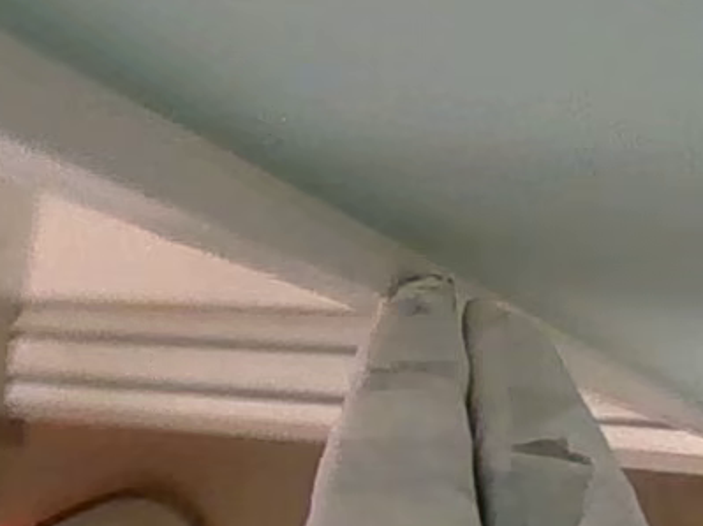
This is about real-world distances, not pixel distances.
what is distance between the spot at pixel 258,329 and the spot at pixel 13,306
26.3 cm

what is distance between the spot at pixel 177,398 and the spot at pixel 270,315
12.0 cm

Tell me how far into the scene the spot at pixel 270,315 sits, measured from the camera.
98.9 cm

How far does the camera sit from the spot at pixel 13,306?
109.2 cm

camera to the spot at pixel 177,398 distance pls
101.9 cm

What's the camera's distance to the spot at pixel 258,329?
99.6 cm

